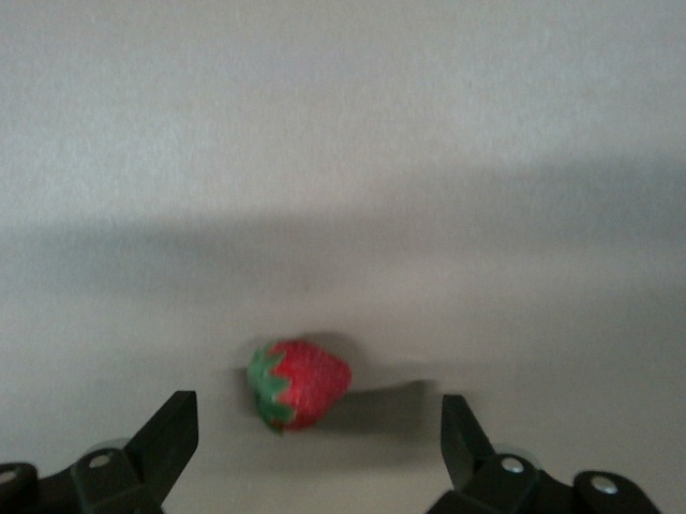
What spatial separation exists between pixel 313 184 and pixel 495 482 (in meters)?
0.104

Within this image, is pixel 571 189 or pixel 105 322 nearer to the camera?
pixel 571 189

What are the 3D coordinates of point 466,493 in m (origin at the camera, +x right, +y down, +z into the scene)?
(0.026, 0.049, 0.088)

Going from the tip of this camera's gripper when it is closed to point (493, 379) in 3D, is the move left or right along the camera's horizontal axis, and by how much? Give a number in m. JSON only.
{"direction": "right", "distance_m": 0.066}

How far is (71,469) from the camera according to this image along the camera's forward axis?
10.2 centimetres

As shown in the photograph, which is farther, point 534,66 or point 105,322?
point 105,322

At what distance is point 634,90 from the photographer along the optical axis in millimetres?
134

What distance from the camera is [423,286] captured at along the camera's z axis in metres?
0.151

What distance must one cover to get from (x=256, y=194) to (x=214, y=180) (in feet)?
0.052

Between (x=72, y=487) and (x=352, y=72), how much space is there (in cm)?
14.1

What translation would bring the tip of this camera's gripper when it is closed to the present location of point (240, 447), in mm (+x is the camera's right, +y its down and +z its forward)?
(-33, 13, 4)

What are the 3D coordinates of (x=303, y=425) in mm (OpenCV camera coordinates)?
(-14, 56, 141)

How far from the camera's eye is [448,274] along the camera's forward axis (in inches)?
5.87

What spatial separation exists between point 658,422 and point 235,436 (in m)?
0.163

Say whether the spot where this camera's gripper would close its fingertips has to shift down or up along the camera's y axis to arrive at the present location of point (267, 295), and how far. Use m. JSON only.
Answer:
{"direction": "up", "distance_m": 0.050}

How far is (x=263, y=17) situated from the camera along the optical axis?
0.137 metres

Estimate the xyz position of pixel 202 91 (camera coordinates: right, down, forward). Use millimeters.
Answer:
(-50, -59, 143)

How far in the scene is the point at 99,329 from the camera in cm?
16.2

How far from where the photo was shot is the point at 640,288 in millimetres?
146

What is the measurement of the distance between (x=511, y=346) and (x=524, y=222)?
0.151 feet

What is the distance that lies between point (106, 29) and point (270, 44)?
0.057 meters

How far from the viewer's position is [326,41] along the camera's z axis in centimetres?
13.7

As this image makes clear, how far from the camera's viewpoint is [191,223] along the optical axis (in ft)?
0.498

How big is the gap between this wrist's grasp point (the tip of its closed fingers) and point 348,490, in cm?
3.4
